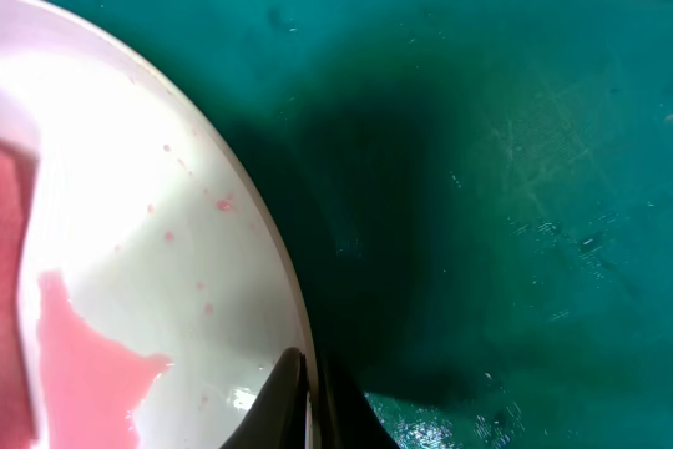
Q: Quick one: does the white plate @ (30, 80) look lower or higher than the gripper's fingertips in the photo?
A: higher
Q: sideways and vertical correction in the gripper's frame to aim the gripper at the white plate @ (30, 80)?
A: 7.5 cm left / 6.1 cm up
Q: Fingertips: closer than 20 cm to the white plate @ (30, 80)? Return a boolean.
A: true
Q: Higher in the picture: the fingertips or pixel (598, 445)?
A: the fingertips
